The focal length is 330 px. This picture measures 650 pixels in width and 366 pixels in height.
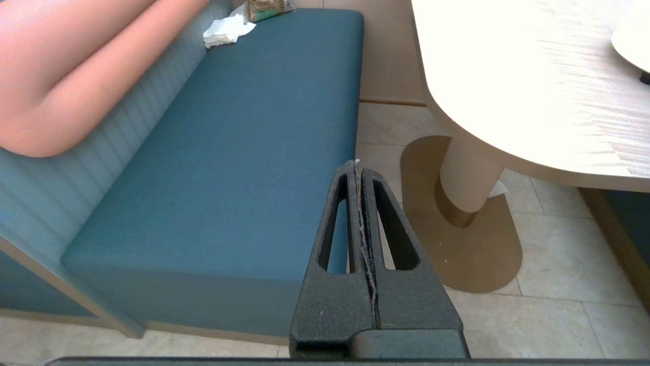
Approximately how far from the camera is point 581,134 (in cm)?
34.8

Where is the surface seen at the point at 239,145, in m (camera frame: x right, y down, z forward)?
(-0.176, -0.094, 0.699)

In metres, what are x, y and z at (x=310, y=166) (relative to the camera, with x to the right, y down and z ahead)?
(-0.026, -0.046, 0.654)

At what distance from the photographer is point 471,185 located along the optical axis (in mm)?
980

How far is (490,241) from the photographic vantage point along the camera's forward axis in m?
1.10

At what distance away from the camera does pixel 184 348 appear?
0.85 m

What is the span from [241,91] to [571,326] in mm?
1114

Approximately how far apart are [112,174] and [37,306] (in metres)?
0.44

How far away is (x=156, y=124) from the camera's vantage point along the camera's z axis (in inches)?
29.75

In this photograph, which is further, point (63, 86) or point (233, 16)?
point (233, 16)

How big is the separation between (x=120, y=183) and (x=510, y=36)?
72.2 cm

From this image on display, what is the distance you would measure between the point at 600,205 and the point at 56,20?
1.53 meters

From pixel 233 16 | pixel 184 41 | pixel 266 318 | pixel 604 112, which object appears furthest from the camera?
pixel 233 16

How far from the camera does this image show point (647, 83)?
421mm

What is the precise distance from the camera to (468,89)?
0.40 meters

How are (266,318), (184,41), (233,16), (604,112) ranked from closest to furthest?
1. (604,112)
2. (266,318)
3. (184,41)
4. (233,16)

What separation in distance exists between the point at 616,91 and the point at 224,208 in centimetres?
59.2

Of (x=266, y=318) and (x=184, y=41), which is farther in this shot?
(x=184, y=41)

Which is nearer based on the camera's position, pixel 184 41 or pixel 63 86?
pixel 63 86

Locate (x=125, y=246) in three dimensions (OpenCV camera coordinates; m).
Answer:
(-0.319, 0.091, 0.536)

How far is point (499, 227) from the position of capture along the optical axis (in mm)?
1130

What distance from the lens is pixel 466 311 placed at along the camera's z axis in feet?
3.16

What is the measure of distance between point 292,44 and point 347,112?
378 millimetres
